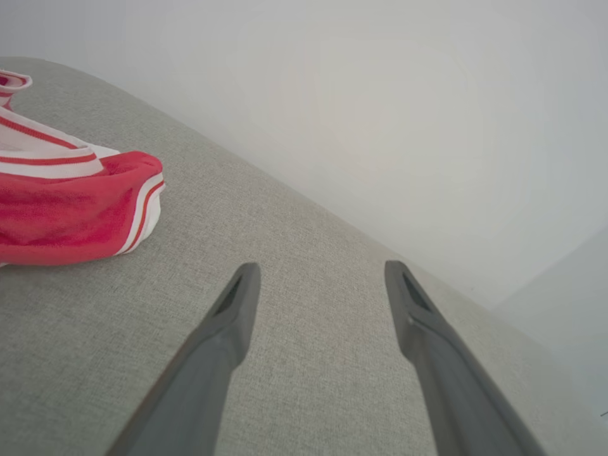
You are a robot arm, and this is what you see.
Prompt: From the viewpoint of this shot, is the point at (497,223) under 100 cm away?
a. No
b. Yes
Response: b

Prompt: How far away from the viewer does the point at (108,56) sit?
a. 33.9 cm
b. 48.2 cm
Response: b

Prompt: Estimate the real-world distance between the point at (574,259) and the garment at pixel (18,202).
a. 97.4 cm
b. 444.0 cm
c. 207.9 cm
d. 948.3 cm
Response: a

